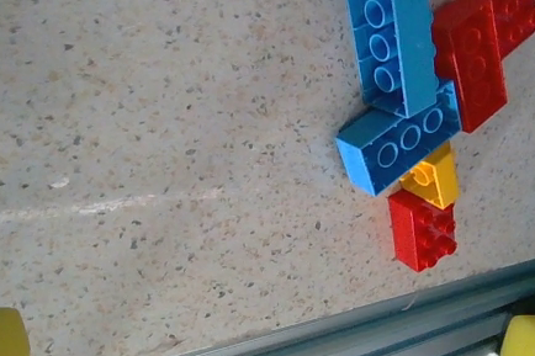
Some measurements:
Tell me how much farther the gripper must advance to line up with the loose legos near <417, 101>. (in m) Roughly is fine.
It's 0.14 meters.

